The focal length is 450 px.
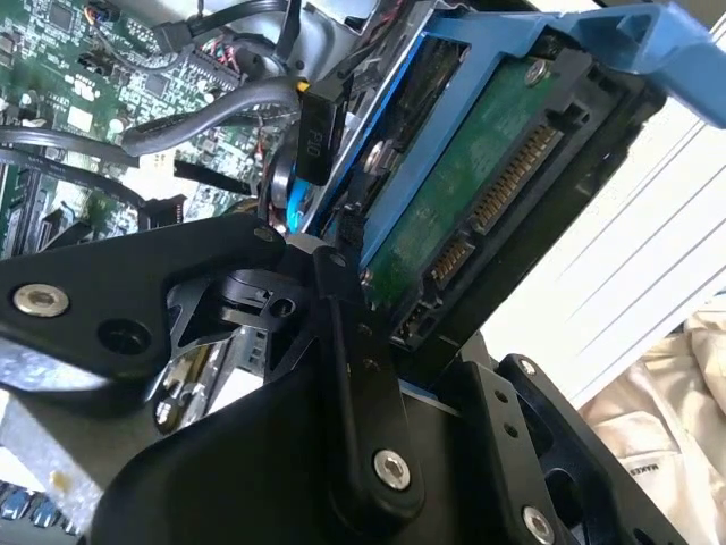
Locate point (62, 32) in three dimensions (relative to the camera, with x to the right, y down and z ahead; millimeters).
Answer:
(-176, -141, 263)

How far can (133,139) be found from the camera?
0.125 metres

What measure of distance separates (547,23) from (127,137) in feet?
0.366

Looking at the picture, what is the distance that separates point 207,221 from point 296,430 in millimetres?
51

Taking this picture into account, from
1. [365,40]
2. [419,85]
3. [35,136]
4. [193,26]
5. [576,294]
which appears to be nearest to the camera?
[419,85]

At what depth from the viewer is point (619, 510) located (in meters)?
0.081

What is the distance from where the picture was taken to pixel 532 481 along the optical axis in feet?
0.244

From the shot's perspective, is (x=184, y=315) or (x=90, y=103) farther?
(x=90, y=103)

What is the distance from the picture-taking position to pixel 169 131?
0.120 meters

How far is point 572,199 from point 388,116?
93 mm

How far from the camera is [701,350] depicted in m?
0.699

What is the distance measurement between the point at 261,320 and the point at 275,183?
0.121m

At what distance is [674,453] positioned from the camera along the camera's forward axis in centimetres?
56.9

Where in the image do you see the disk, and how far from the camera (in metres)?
[488,193], 0.093 metres

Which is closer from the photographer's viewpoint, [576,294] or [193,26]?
[193,26]

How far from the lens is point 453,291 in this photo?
9.9cm

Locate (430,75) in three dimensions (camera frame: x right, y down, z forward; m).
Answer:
(0.022, -0.062, 0.142)

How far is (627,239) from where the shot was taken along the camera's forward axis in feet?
1.200
